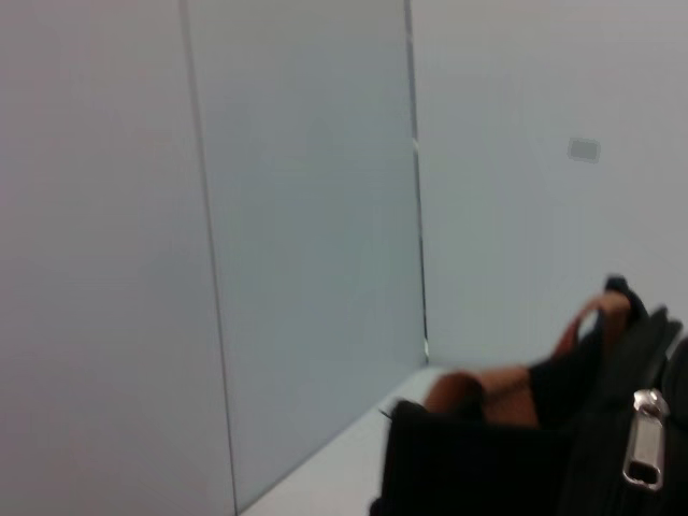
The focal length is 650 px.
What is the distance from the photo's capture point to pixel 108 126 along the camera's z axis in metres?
0.429

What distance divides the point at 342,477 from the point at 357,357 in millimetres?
143

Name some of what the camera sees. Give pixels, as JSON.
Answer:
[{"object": "black fabric", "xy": [484, 473]}]

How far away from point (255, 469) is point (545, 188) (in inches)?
17.96

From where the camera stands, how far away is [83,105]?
412mm

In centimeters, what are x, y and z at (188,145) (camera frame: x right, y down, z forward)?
(-11.1, -8.7, 49.3)

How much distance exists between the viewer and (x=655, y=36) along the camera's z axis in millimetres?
689

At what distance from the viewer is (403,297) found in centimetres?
81.9

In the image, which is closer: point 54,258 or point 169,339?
point 54,258

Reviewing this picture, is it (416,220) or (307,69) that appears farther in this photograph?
(416,220)

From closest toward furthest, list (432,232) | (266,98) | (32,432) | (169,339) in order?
(32,432) < (169,339) < (266,98) < (432,232)

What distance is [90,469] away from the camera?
416 mm

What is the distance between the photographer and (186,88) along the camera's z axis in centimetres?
49.2

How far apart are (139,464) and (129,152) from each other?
213 mm

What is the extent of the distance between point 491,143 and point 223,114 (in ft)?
1.248

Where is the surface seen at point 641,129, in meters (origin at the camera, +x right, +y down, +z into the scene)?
(0.327, -0.142, 0.711)

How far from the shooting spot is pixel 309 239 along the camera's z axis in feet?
2.073

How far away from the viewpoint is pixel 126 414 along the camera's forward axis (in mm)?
440
